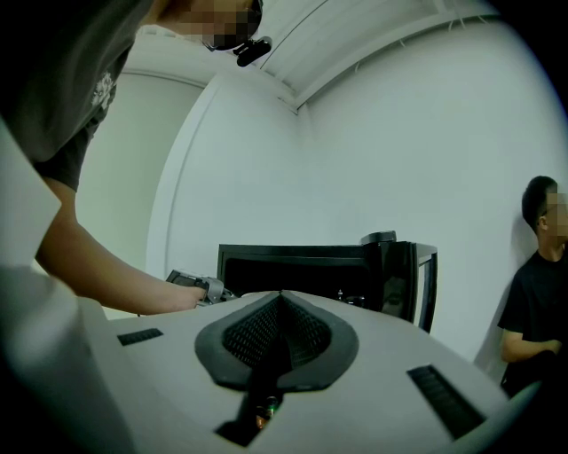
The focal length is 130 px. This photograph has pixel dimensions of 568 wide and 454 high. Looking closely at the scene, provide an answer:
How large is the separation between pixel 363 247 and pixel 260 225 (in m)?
0.733

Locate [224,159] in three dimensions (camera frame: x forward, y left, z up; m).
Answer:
(0.784, 0.386, 0.436)

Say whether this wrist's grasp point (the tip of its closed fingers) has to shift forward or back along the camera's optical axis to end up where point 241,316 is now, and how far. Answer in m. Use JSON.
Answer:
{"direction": "back", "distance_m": 0.037}

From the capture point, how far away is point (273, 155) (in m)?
1.034

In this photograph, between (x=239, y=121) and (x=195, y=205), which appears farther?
(x=239, y=121)

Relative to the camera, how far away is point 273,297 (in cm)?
9.7

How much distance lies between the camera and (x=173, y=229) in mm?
568

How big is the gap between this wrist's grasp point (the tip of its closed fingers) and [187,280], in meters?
0.204

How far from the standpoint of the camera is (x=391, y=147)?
65.2 centimetres

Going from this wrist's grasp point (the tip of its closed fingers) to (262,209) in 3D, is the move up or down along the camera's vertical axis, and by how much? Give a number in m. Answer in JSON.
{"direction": "up", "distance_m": 0.162}

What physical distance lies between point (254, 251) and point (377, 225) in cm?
77.4

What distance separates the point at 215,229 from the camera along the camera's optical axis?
700 mm

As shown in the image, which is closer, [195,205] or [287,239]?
[195,205]

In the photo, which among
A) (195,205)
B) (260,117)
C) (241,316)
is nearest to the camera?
(241,316)

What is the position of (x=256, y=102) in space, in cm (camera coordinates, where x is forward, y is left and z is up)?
(101.3, 27.2, 119.6)

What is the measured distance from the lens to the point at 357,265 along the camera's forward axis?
197 millimetres

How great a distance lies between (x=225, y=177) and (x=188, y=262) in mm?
535

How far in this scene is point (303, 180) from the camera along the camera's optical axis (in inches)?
46.82

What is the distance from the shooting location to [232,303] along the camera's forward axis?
0.084 metres

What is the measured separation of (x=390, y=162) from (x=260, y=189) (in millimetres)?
881

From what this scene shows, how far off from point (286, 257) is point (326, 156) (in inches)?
42.70

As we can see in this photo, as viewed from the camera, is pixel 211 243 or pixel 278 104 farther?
pixel 278 104

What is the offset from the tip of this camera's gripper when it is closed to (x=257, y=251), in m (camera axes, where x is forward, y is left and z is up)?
(0.177, 0.050, -0.002)

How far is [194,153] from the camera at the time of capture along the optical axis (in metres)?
0.667

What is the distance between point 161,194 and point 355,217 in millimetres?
1150

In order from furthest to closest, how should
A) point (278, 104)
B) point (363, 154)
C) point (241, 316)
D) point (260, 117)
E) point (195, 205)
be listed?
point (278, 104), point (260, 117), point (363, 154), point (195, 205), point (241, 316)

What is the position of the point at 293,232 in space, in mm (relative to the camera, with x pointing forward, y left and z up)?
(1029, -71, -54)
